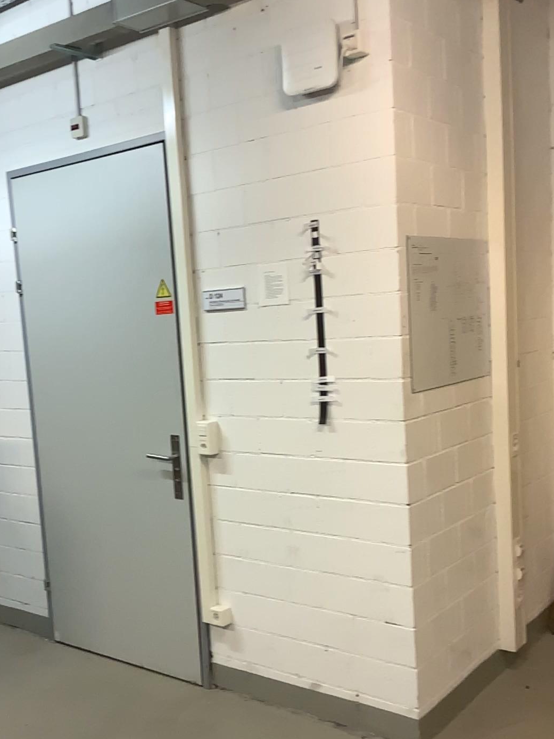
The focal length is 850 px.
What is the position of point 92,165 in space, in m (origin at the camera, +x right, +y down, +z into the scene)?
(-0.81, -0.90, 3.75)

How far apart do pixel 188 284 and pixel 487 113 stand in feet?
4.38

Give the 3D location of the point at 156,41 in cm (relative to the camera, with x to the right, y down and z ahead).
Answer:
(-49, -132, 347)

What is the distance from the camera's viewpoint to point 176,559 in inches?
144

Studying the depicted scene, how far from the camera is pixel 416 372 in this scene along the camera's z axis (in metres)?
3.04

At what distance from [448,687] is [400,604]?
0.52 m

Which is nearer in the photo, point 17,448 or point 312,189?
point 312,189

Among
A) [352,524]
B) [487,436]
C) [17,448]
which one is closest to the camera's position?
[352,524]

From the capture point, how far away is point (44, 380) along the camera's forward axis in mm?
4090

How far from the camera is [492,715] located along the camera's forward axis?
10.5ft

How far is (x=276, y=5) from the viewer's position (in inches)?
122

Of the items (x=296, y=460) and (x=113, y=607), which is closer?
(x=296, y=460)

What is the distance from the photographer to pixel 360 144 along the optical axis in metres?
2.95

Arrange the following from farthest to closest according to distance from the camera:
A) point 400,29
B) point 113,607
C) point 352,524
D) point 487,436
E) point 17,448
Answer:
1. point 17,448
2. point 113,607
3. point 487,436
4. point 352,524
5. point 400,29

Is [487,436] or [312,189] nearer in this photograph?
[312,189]

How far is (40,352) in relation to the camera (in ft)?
13.4

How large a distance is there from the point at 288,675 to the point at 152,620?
2.45 feet

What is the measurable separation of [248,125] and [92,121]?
34.9 inches

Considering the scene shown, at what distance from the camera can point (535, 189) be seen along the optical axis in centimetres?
378

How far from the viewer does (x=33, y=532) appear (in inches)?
169

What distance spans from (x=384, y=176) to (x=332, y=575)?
146 centimetres

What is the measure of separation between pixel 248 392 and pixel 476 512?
102 cm

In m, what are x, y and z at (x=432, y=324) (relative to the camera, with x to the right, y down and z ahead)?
(0.57, -0.16, 3.15)
